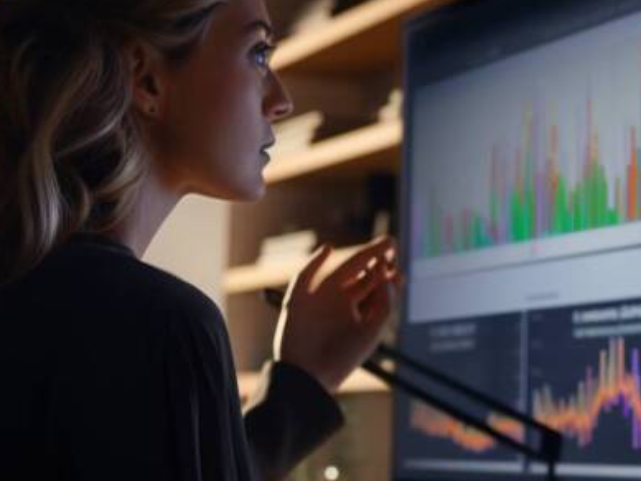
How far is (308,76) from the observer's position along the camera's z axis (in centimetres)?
365

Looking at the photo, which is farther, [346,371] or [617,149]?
[617,149]

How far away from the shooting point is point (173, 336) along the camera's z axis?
1225mm

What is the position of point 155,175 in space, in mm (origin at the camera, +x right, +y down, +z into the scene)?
(-124, -50, 1472)

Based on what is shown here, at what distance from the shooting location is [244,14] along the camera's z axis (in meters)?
1.54

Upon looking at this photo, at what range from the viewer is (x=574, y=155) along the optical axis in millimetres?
2416

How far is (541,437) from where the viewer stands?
92.0 inches

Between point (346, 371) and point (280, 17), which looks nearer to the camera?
point (346, 371)

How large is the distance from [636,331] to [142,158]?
976 millimetres

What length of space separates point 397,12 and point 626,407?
98 cm

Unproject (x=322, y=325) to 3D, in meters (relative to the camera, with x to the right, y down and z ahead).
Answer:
(0.00, 0.08, 1.88)

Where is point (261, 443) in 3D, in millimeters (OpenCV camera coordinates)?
(-56, 194, 1834)

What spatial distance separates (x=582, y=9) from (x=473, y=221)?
0.39m

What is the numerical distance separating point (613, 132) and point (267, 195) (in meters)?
1.34

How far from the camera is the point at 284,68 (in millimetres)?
3548

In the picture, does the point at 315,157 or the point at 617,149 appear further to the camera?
the point at 315,157

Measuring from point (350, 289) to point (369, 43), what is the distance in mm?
1497

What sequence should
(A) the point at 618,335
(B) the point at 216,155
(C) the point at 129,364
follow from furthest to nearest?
(A) the point at 618,335
(B) the point at 216,155
(C) the point at 129,364

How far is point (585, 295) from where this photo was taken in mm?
2383

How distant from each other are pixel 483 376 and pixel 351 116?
1.08 meters

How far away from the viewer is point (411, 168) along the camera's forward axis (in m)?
2.86

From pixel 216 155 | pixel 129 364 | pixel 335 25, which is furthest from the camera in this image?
pixel 335 25

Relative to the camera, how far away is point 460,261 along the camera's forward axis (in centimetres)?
271
